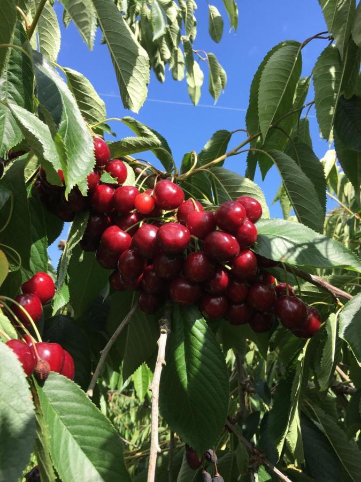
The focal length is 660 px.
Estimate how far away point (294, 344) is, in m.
0.678
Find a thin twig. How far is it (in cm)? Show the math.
Pixel: (108, 348)
Edges: (86, 393), (137, 301)
Size in the image = √((137 − 86)² + (393 − 301)²) = 105 px
Physical size ≈ 8.0 cm
Distance from the camera = focal length × physical size ÷ size in the image = 660 × 8.0 ÷ 105 = 50.3 cm
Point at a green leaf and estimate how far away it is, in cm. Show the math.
Pixel: (193, 381)
Edges: (187, 307), (200, 452)
Size in the image = √((200 − 187)² + (452 − 307)²) = 146 px
Physical size ≈ 12.0 cm
Distance from the camera = focal length × physical size ÷ size in the image = 660 × 12.0 ÷ 146 = 54.2 cm
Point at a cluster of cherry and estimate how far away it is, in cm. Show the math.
Pixel: (28, 344)
Edges: (29, 280), (46, 377)
Size in the image = √((46 − 29)² + (377 − 280)²) = 98 px
Physical size ≈ 7.3 cm
Distance from the camera = focal length × physical size ÷ size in the image = 660 × 7.3 ÷ 98 = 49.2 cm
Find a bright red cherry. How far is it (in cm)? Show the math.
Pixel: (23, 355)
Edges: (13, 339), (32, 371)
Size in the image = √((32 − 13)² + (371 − 339)²) = 37 px
Physical size ≈ 2.5 cm
Distance from the camera = focal length × physical size ÷ size in the image = 660 × 2.5 ÷ 37 = 44.6 cm
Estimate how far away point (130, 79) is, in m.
0.640
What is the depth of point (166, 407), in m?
0.547
